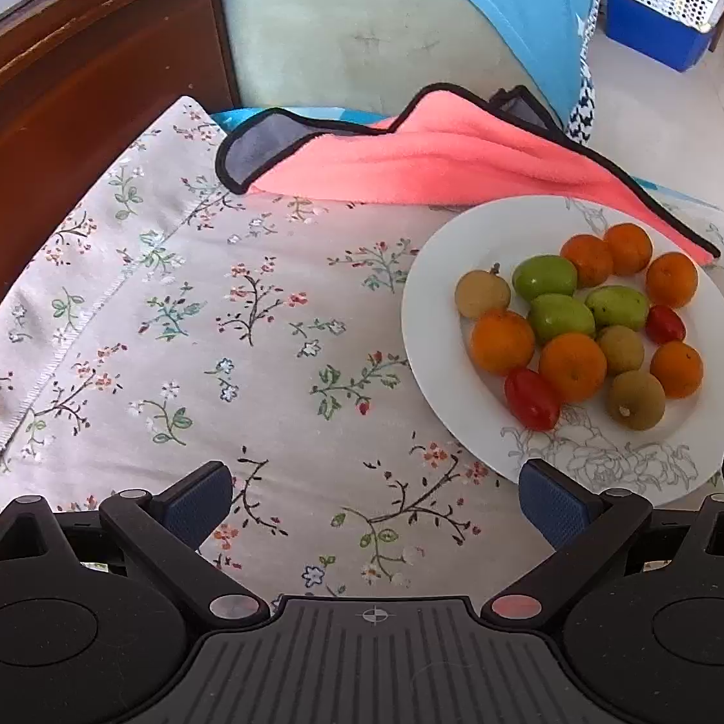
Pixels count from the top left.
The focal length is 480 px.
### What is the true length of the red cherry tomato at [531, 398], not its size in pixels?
1.2 in

